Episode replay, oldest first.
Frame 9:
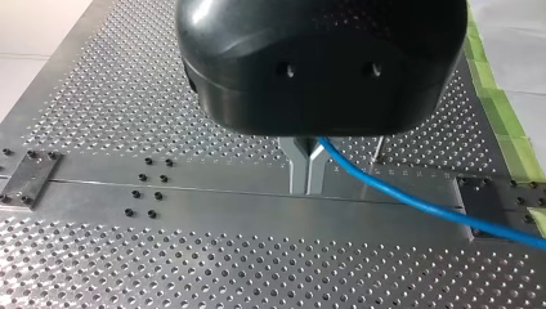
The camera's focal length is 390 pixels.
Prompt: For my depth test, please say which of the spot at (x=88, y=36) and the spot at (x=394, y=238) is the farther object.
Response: the spot at (x=88, y=36)

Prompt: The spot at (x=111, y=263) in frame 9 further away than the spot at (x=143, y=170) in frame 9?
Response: no

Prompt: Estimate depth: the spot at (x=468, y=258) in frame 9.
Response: 0.487 meters

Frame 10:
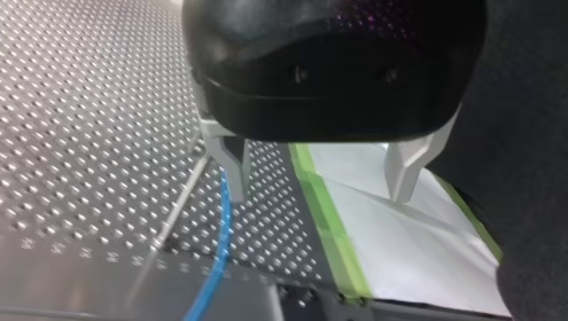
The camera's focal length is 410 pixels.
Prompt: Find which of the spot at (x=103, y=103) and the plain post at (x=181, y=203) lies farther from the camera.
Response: the spot at (x=103, y=103)

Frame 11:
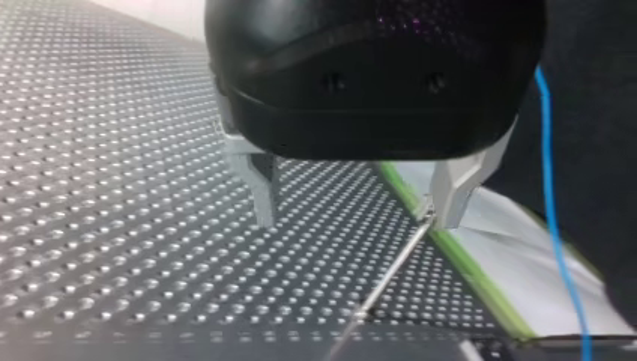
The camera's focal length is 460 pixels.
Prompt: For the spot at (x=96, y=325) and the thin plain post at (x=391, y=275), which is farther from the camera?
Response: the thin plain post at (x=391, y=275)

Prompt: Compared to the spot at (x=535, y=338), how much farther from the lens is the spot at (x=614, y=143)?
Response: 0.381 meters

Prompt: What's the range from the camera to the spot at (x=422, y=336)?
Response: 0.413 meters

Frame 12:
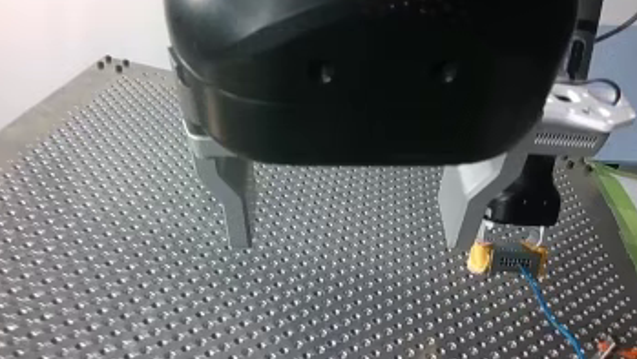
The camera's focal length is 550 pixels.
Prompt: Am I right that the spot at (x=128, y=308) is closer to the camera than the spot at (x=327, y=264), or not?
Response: yes

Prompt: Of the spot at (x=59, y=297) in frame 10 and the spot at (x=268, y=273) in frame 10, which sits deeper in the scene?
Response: the spot at (x=268, y=273) in frame 10

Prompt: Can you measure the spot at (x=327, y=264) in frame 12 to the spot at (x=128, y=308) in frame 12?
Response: 0.203 meters

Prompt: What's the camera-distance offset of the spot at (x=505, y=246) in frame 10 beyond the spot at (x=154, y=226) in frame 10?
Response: 0.388 meters

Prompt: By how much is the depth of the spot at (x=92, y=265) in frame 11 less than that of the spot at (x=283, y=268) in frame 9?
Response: 0.172 meters

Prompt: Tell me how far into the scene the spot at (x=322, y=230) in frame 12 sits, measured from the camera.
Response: 0.629 meters

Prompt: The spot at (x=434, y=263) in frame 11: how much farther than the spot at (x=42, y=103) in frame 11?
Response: 0.112 meters

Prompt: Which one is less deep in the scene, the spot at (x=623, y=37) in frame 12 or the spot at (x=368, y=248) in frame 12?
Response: the spot at (x=368, y=248) in frame 12

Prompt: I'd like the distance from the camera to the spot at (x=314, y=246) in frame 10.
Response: 0.478 meters

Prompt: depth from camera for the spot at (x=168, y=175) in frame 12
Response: 0.667 meters

